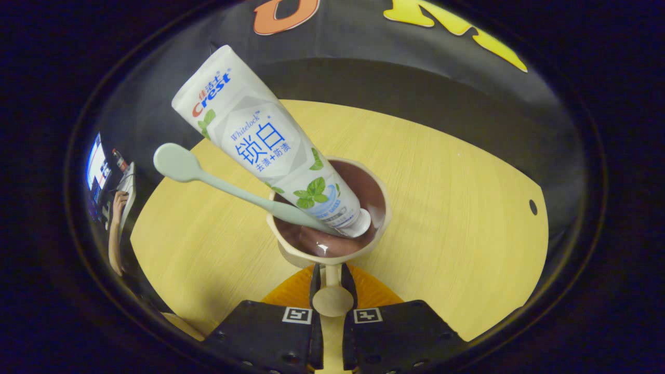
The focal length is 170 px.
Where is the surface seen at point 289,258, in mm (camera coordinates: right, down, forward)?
(-59, 100, 197)

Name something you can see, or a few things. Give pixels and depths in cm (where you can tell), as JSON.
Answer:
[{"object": "toothpaste", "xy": [270, 140], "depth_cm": 6.3}, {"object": "cup", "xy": [305, 242]}, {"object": "toothbrush", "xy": [228, 187]}]

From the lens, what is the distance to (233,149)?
0.199 ft

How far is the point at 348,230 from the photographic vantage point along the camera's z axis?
0.381 feet

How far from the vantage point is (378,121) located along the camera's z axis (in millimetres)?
378

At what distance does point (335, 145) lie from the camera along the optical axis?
0.33m

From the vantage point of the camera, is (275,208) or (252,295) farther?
(252,295)

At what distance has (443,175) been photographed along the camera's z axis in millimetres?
275

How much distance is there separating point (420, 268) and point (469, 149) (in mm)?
367

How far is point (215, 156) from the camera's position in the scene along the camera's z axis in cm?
34.3

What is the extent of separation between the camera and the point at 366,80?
0.31m

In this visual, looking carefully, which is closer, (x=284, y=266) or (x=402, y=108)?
(x=284, y=266)

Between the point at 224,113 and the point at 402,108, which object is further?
the point at 402,108

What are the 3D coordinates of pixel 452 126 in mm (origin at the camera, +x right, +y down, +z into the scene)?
(293, -183, 307)

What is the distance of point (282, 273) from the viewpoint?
0.19 m

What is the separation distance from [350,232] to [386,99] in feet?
1.26

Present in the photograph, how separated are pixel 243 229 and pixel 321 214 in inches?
7.75

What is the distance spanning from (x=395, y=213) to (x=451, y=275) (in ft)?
0.48
